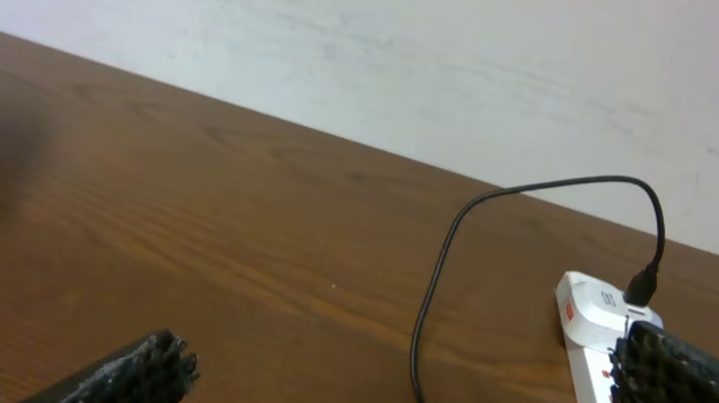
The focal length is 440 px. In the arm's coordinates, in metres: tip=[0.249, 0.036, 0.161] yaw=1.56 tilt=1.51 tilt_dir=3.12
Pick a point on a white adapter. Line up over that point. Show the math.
White adapter: at (595, 313)
Where the gripper would land: below the image
Error right in the image: about 0.177 m
Error up in the image: about 0.184 m
Image right, in the arm's axes = (cos(yaw), sin(yaw)) = (cos(1.56), sin(1.56)) = (0.011, 1.000)
Image up, in the arm's axes = (-sin(yaw), cos(yaw)) = (-1.000, 0.011)
Move = error right * image right + error up * image up = 0.177 * (0.011, 1.000) + 0.184 * (-1.000, 0.011) = (-0.182, 0.179) m
Target = tip + move = (0.249, 0.036) + (-0.182, 0.179) = (0.067, 0.215) m
Length of the move = sqrt((-0.182)^2 + 0.179^2) = 0.255 m
Lined up to begin with (within 0.02 m)? 0.255 >= 0.02, so no
